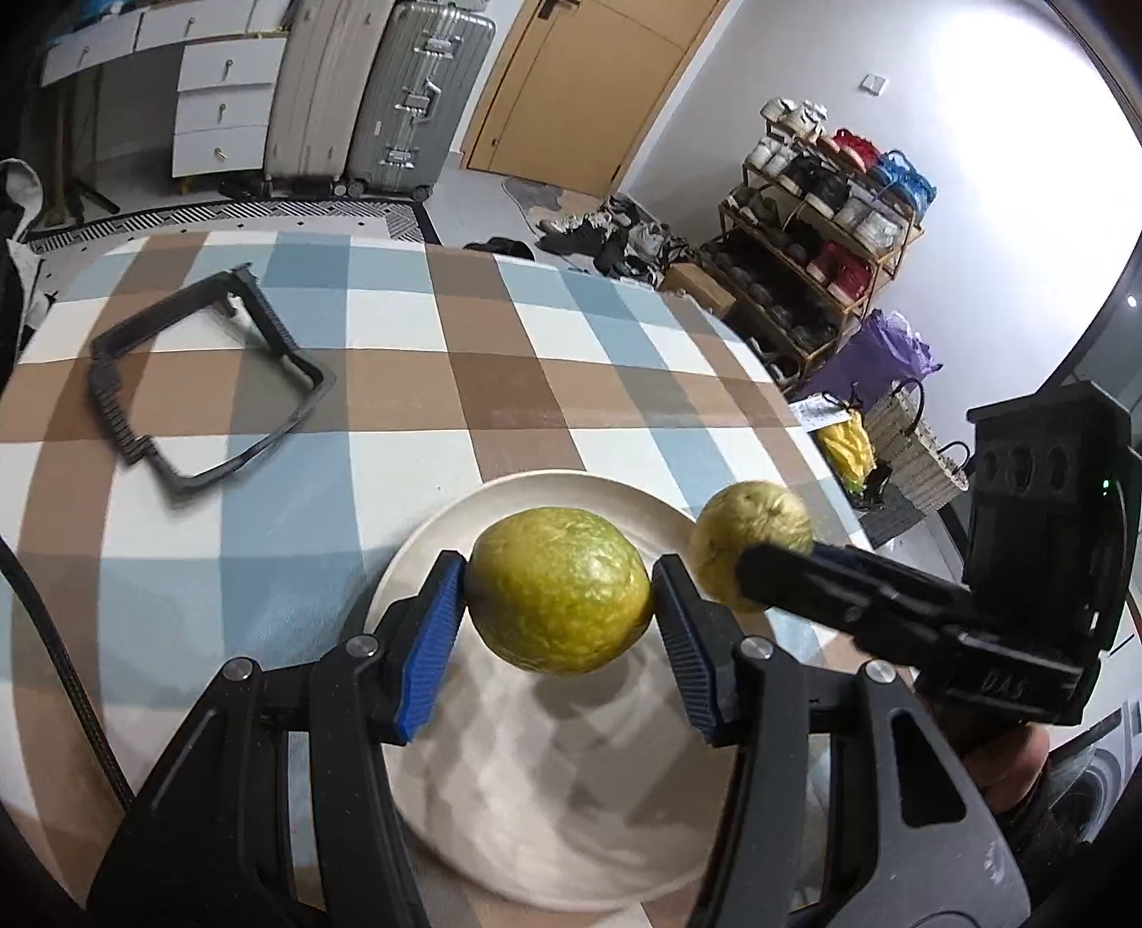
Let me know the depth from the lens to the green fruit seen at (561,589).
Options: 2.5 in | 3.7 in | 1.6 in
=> 3.7 in
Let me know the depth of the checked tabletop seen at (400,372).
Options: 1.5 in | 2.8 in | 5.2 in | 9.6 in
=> 9.6 in
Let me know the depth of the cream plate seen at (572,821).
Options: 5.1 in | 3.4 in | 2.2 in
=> 5.1 in
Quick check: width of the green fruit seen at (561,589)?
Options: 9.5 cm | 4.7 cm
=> 4.7 cm
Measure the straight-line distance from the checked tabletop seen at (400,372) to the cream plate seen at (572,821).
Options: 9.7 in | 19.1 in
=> 9.7 in
